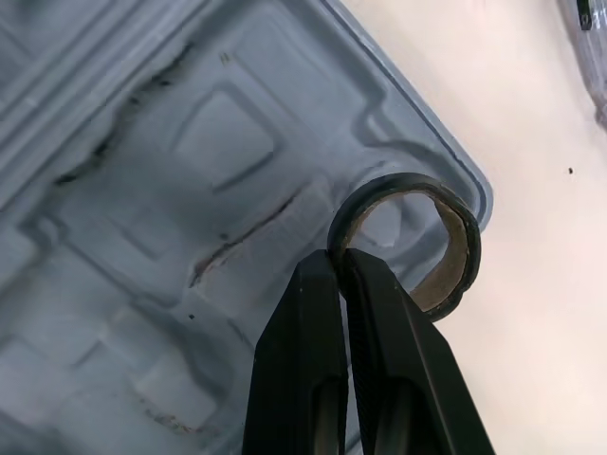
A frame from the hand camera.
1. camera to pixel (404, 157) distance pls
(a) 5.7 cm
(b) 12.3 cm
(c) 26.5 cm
b
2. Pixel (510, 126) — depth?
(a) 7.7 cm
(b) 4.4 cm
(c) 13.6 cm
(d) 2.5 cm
c
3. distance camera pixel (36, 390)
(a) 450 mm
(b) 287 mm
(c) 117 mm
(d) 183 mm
c
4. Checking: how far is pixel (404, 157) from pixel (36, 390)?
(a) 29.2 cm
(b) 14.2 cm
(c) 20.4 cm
b
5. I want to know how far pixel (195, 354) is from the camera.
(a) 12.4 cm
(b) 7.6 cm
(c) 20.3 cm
a
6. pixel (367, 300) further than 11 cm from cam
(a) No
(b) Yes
a
